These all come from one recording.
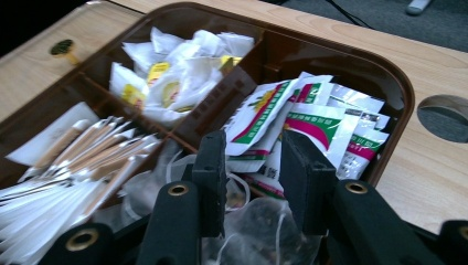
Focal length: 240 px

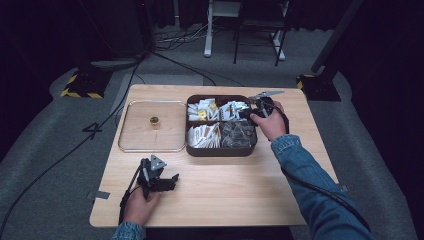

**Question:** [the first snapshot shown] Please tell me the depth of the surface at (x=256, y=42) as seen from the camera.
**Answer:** Roughly 0.224 meters

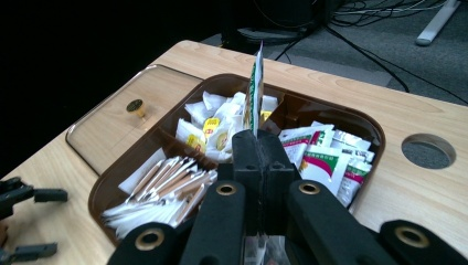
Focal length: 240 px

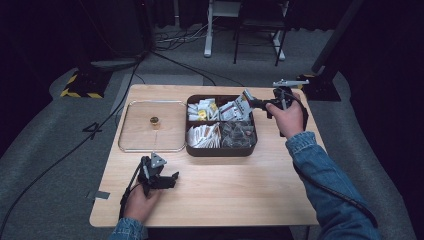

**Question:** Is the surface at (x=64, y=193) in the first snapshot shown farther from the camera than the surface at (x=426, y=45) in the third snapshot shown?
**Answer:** Nope

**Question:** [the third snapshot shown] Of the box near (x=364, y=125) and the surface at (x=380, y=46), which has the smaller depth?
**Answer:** The box near (x=364, y=125)

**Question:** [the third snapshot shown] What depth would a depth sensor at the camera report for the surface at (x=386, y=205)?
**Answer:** Roughly 0.247 meters

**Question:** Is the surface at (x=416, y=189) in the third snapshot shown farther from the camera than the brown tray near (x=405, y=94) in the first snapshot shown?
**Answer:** Yep

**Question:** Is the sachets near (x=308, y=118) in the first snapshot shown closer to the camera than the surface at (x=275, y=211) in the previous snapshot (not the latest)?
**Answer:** Nope

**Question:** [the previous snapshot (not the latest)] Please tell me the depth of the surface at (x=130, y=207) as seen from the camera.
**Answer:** Roughly 0.271 meters

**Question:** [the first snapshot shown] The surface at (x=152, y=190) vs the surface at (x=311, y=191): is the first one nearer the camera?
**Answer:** Nope

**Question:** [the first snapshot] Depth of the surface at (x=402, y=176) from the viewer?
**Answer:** Roughly 0.181 meters

